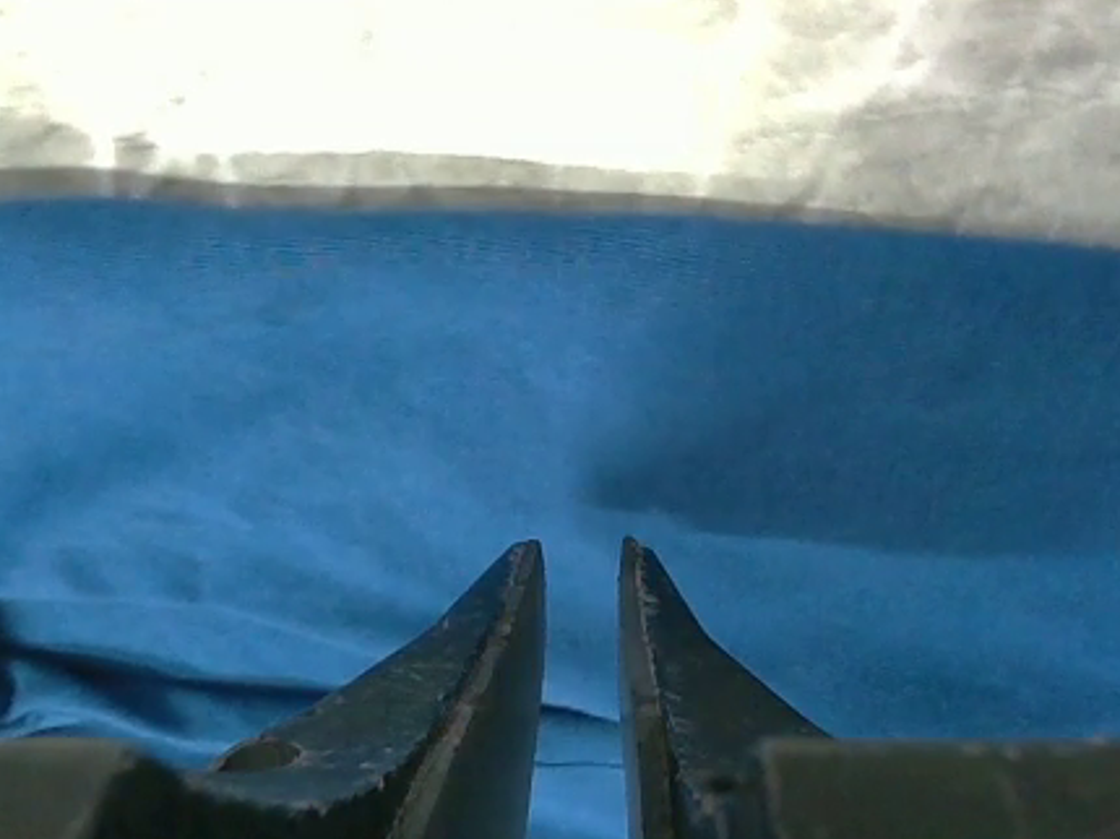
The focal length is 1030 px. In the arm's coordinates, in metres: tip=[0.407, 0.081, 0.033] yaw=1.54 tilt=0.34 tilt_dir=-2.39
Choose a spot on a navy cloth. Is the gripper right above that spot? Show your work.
Navy cloth: pixel (121, 470)
Spot straight below the gripper: (600, 514)
Gap right in the image ≈ -0.084 m
Gap up in the image ≈ -0.004 m
Image right, in the arm's axes = (cos(yaw), sin(yaw)) = (cos(1.54), sin(1.54)) = (0.031, 1.000)
Image up, in the arm's axes = (-sin(yaw), cos(yaw)) = (-1.000, 0.031)
Move = gap right * image right + gap up * image up = -0.084 * (0.031, 1.000) + (-0.004) * (-1.000, 0.031) = (0.001, -0.084) m
Goal = tip + move = (0.407, 0.081) + (0.001, -0.084) = (0.408, -0.003) m
Length of the move = sqrt(0.001^2 + (-0.084)^2) = 0.084 m
Lined up (within 0.02 m)? 0.084 >= 0.02, so no
